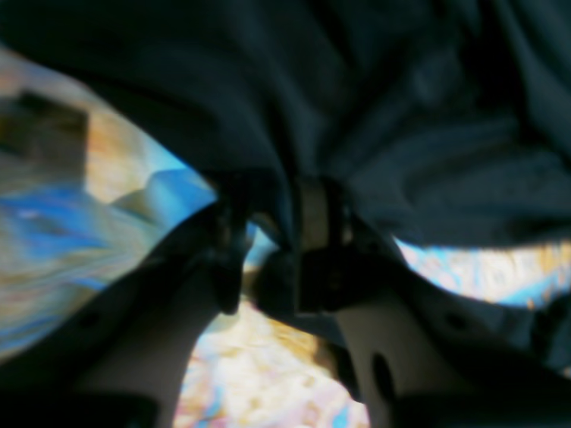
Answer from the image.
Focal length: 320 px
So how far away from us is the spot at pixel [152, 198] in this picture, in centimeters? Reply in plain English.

Its depth is about 13.8 centimeters.

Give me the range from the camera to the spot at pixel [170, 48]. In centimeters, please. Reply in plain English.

11.8 centimeters from the camera.

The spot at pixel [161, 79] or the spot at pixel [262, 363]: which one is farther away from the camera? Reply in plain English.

the spot at pixel [262, 363]

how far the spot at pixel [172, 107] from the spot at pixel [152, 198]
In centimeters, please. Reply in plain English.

I'd say 4.0 centimeters.

